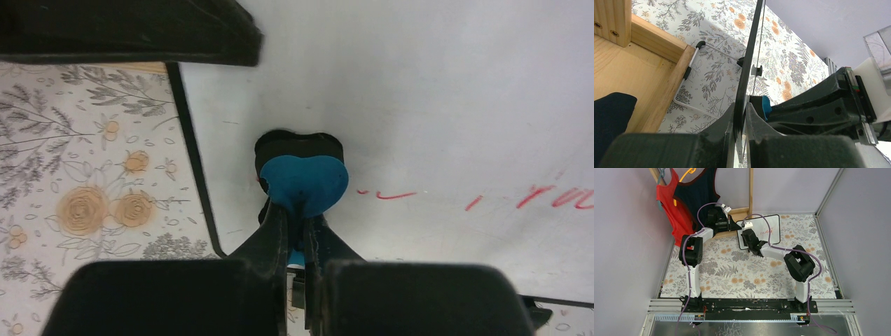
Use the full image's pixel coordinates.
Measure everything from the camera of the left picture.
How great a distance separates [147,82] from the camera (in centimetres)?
26.1

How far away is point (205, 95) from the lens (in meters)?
0.129

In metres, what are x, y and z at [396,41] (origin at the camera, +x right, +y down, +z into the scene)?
(0.033, -0.044, 0.102)

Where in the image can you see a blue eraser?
(303, 180)

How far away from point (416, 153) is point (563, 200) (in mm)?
73

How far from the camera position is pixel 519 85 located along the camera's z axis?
0.106 meters

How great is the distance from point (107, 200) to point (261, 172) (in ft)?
0.614

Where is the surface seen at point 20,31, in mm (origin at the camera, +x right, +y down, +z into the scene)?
(-82, -41, 89)

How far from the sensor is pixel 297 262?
4.33 inches

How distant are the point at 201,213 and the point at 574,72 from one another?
229mm

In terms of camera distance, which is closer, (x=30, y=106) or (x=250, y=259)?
(x=250, y=259)

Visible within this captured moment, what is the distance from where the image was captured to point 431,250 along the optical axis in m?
0.174

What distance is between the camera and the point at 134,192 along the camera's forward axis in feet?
0.793

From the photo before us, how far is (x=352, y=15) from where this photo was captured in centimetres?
9.9

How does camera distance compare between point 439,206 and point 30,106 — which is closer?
point 439,206

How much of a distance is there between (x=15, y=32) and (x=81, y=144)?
0.189 m

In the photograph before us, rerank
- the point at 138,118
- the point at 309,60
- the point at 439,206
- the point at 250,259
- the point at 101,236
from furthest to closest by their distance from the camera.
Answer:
1. the point at 138,118
2. the point at 101,236
3. the point at 439,206
4. the point at 309,60
5. the point at 250,259

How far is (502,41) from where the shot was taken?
9.7 cm
